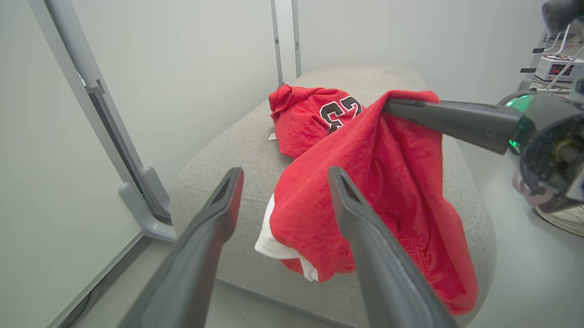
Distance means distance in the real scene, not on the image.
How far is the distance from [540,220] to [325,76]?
2.842 ft

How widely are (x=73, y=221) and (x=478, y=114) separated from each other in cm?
73.6

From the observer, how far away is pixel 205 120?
889mm

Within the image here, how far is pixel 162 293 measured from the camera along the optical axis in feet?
0.177

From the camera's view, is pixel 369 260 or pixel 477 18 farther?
pixel 477 18

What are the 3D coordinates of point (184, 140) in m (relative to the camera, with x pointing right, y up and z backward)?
(-0.388, 0.060, -0.799)

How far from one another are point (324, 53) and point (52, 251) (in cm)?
137.6

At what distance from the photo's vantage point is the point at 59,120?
1.480ft

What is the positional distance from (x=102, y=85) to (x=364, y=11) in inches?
45.73

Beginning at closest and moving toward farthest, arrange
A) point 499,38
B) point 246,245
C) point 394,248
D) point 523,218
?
point 394,248 → point 246,245 → point 523,218 → point 499,38

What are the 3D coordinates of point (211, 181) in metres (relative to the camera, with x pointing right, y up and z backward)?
(-0.146, -0.044, -0.404)

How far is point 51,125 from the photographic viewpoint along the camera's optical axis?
438 millimetres

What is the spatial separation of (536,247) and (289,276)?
2.323 feet

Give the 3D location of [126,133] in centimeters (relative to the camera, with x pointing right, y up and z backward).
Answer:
(-45.5, 6.4, -59.8)

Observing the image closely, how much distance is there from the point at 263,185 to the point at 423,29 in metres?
1.178

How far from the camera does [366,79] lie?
2.514ft

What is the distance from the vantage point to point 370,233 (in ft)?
0.222

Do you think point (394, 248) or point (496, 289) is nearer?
point (394, 248)

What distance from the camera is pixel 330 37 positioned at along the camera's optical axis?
1.244 meters

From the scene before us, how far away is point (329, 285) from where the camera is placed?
337 mm

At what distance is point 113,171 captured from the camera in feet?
1.878

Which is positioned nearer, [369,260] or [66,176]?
[369,260]

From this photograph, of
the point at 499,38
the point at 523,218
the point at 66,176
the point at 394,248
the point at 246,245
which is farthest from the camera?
the point at 499,38
